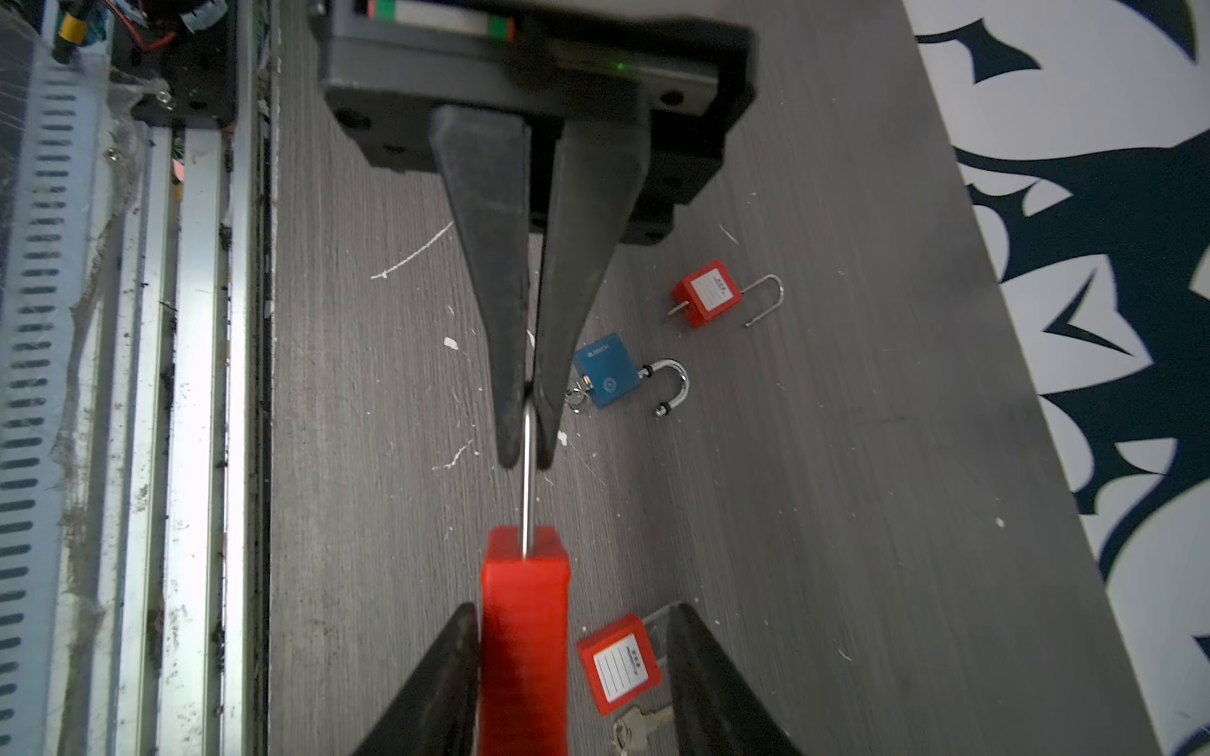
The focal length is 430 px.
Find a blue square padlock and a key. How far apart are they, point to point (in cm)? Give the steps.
Blue square padlock: at (602, 360), depth ≈ 32.5 cm
Key: at (636, 726), depth ≈ 28.6 cm
Offset in the image plane ≈ 23.3 cm
Depth offset = 32.5 - 28.6 = 3.9 cm
Distance = sqrt(offset in the image plane^2 + depth offset^2) = sqrt(23.3^2 + 3.9^2) = 23.6 cm
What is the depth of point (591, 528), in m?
0.310
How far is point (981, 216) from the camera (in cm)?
50.4
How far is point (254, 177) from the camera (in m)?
0.315
